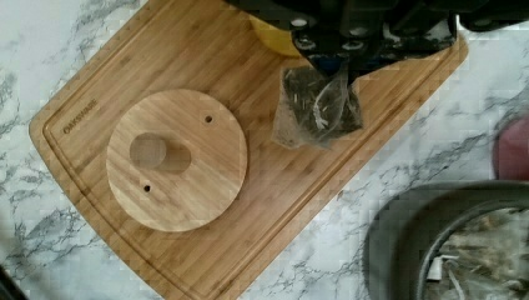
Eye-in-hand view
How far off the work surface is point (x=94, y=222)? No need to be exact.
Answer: ~16 millimeters.
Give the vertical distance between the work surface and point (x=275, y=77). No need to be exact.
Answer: ~20 millimeters.
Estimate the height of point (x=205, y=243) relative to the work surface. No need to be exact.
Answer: ~20 millimeters.
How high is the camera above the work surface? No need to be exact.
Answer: ~412 millimeters.
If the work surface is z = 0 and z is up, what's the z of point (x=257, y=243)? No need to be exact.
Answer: ~20 millimeters.
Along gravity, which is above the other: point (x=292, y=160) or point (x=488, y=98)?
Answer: Point (x=292, y=160).
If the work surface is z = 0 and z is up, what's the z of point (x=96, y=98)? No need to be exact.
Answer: ~15 millimeters.
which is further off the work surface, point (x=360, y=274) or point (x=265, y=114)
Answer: Point (x=265, y=114).
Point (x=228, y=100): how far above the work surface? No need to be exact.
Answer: ~20 millimeters.
